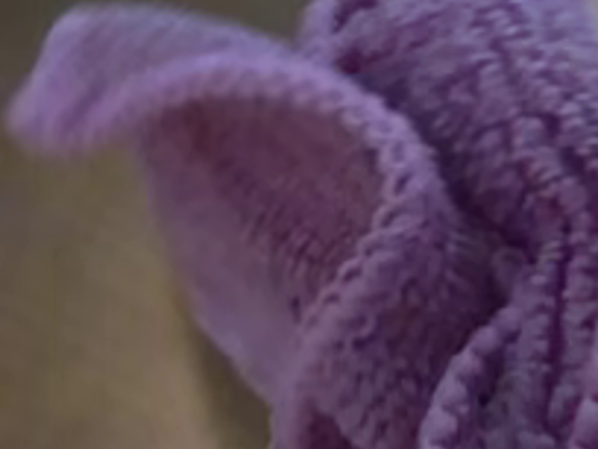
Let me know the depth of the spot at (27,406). 209mm
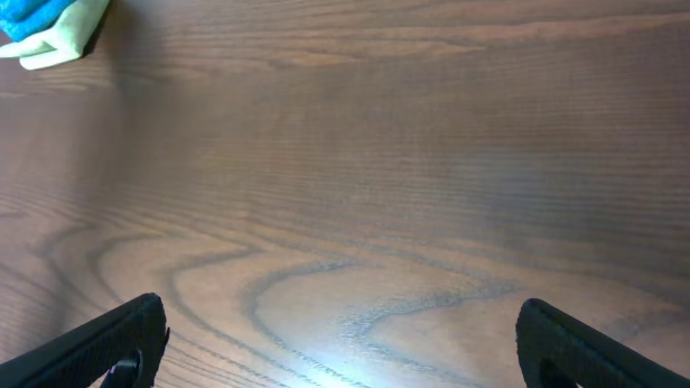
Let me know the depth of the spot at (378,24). 332mm
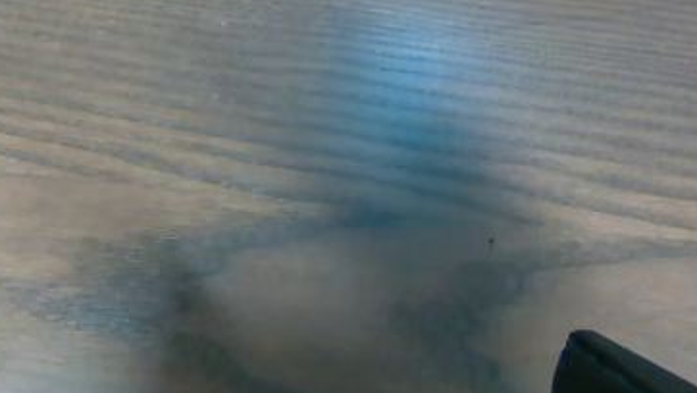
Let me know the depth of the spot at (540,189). 213mm
